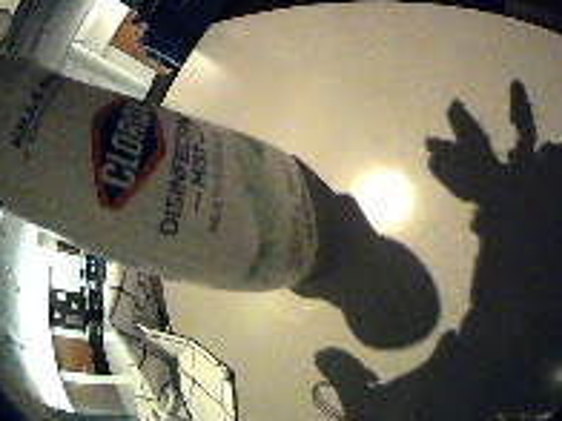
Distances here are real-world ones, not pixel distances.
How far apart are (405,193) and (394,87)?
0.073m

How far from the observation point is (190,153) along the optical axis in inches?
3.21

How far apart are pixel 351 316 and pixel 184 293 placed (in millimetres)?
211

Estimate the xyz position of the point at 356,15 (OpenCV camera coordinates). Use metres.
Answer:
(0.065, -0.182, 0.141)

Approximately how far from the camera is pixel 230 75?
10.95 inches

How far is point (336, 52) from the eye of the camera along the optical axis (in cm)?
15.1

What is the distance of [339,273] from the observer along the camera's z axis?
0.413ft

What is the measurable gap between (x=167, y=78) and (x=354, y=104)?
469.7 cm

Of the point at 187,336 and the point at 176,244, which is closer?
the point at 176,244

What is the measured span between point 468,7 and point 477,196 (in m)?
1.387

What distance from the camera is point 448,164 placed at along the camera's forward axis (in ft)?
0.291

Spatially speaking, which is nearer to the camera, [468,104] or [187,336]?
[468,104]

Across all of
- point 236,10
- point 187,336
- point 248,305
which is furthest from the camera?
point 236,10

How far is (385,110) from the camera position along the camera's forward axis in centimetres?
11.6

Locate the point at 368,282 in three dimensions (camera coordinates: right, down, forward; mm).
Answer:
(47, 42, 113)

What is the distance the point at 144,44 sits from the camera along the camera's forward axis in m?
1.676

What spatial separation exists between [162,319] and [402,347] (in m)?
0.323

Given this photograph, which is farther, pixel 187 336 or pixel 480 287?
pixel 187 336

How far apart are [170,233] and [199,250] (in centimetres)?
1.3

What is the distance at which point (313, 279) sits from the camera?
13.7cm

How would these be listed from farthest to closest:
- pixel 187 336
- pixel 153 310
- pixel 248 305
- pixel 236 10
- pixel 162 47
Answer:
pixel 162 47 > pixel 236 10 > pixel 153 310 > pixel 187 336 > pixel 248 305

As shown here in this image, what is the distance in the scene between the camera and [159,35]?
5.460ft

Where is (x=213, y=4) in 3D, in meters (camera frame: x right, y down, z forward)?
(-0.758, -1.868, 1.432)
